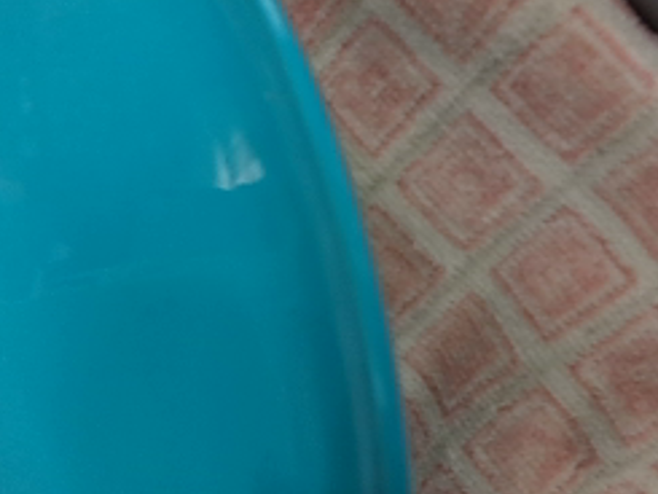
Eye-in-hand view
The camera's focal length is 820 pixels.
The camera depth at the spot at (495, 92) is 5.1 inches.
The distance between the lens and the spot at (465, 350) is 5.7 inches.
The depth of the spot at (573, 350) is 5.4 inches.
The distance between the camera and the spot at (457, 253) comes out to 5.5 inches.
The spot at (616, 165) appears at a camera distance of 5.0 inches.
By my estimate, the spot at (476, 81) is 5.2 inches from the camera.
